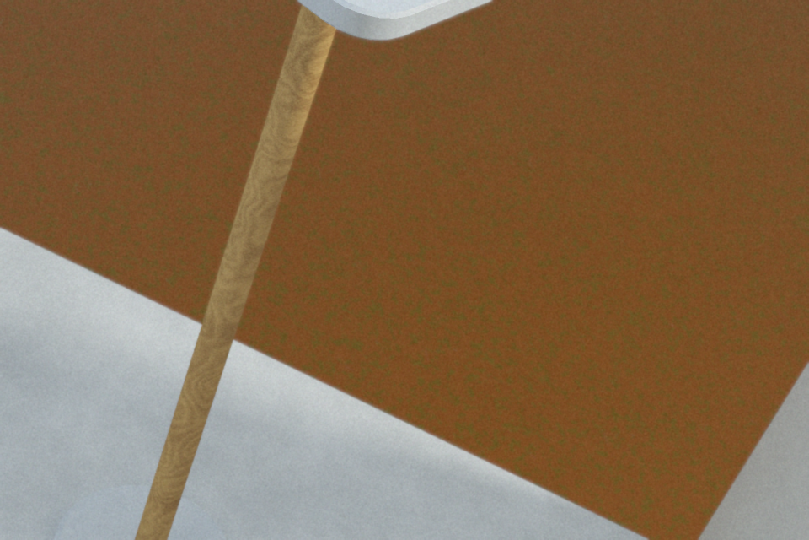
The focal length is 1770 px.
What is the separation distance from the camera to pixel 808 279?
237.8 centimetres

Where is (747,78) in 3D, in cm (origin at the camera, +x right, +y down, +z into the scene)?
(53.2, -29.6, 273.9)

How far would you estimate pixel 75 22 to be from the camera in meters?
2.313

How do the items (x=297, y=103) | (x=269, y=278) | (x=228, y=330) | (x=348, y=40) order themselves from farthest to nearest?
(x=348, y=40)
(x=269, y=278)
(x=228, y=330)
(x=297, y=103)

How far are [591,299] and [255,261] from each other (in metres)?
1.691

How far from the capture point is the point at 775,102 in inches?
106.68

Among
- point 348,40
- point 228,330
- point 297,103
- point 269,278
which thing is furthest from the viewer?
point 348,40

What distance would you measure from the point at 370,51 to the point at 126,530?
1885 millimetres

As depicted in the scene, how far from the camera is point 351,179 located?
88.15 inches

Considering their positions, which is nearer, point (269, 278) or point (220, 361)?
point (220, 361)

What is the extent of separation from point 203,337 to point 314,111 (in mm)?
1785

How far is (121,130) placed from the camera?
2172mm

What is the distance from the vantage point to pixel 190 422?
22.72 inches

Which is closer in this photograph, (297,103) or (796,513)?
(297,103)

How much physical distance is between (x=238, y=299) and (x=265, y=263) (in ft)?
5.009

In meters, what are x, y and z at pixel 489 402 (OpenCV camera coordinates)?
(0.096, 0.150, 2.002)

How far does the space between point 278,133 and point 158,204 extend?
5.269 ft

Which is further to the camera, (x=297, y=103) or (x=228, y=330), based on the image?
(x=228, y=330)

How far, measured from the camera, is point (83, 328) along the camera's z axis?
2.336 ft

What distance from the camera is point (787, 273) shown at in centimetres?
237.4

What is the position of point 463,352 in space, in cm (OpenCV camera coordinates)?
(6.9, 9.6, 205.5)

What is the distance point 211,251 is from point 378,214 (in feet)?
0.810

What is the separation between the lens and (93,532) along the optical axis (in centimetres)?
62.6
